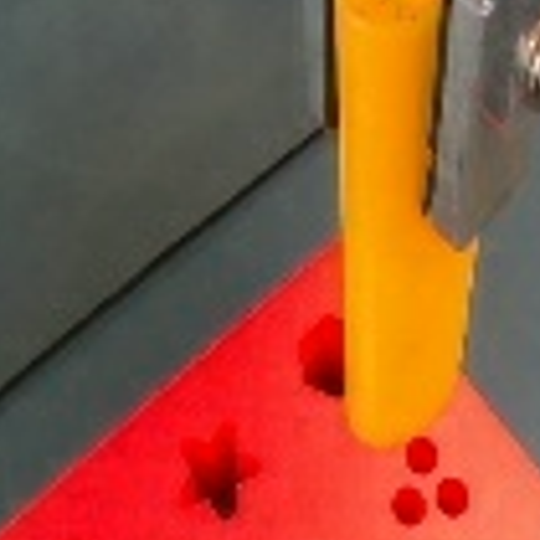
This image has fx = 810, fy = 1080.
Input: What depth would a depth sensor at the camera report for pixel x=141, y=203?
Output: about 0.466 m
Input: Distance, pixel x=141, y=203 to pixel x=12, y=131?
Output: about 0.073 m
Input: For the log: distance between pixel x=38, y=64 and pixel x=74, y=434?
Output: about 0.146 m
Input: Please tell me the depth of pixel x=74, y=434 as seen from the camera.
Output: about 0.435 m
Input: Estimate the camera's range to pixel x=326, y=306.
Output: about 0.405 m
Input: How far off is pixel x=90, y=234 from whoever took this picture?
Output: about 0.454 m
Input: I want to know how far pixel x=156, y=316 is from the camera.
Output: about 0.465 m
